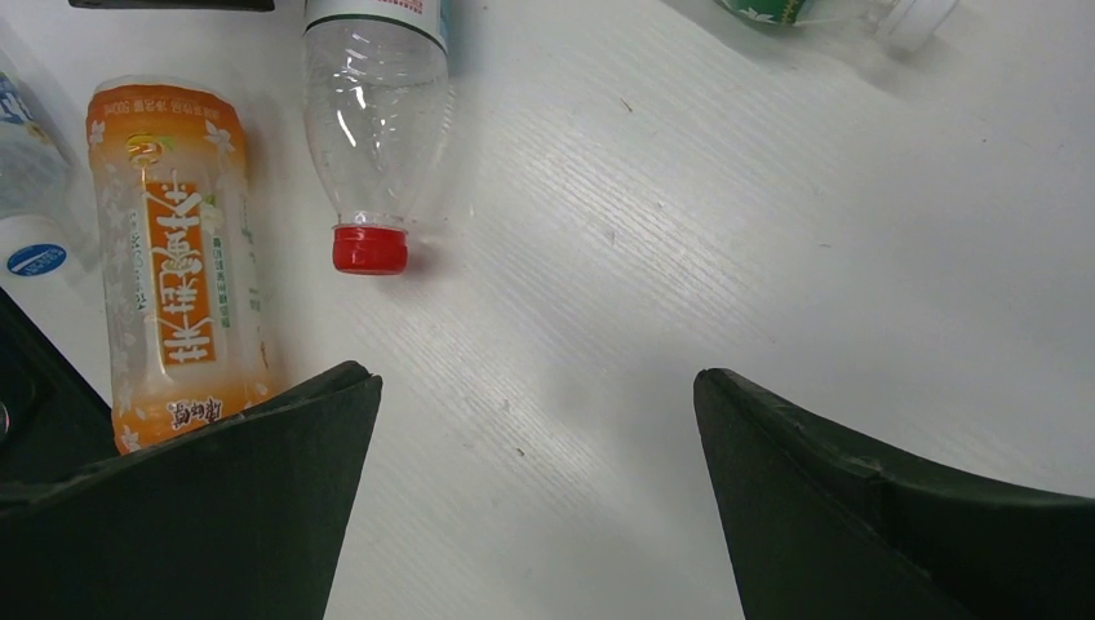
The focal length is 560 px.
Operator: How do I get the bottle at (375, 39) to the location of the red cap at (371, 246)? Answer in camera directions: left/right, up/down, forward/back. I need it in inches. Positive means right and up and forward. Answer in JSON.
Robot: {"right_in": -0.2, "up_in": -3.3, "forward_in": 0.6}
Operator: Is the red cap at (371, 246) over 2 inches wide? Answer in JSON.
Robot: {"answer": false}
